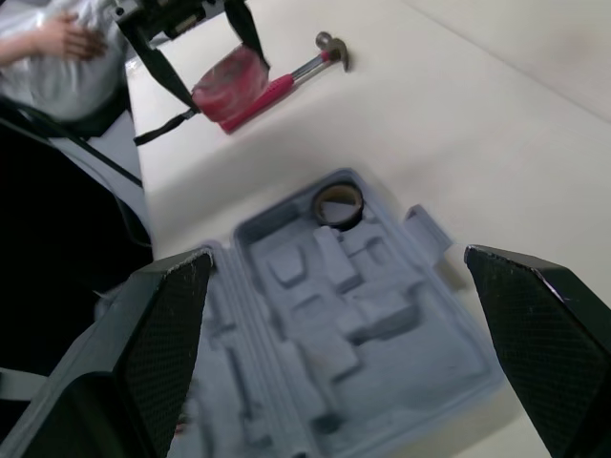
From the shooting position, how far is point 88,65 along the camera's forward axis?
1.044m

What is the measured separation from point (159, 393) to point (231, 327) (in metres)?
0.213

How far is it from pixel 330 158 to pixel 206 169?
142 millimetres

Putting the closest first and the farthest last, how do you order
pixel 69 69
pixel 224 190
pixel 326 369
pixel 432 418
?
pixel 432 418
pixel 326 369
pixel 224 190
pixel 69 69

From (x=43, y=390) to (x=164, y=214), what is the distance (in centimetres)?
35.4

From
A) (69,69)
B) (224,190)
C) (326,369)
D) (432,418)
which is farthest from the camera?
(69,69)

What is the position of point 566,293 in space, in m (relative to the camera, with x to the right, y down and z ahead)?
(0.048, 0.012, 0.067)

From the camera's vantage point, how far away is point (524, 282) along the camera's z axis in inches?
2.95

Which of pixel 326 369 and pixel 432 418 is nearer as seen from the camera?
pixel 432 418

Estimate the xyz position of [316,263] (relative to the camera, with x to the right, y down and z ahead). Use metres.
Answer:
(0.008, 0.026, 0.288)

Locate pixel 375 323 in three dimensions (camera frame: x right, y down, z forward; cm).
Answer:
(4.6, 6.2, 24.5)

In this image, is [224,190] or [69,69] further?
[69,69]

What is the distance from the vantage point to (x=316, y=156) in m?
0.364

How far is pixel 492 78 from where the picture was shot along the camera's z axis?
35.3 cm

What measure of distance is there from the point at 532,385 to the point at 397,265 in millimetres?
190

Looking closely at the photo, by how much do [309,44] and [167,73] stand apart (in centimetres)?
26.4

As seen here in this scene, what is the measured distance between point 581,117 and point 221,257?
0.314 meters

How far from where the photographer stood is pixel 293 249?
0.301m

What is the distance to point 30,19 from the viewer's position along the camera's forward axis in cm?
105.6

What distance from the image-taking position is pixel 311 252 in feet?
0.969

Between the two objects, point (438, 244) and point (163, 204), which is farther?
point (163, 204)

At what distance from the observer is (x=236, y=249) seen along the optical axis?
0.311 meters

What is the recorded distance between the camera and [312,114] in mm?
402
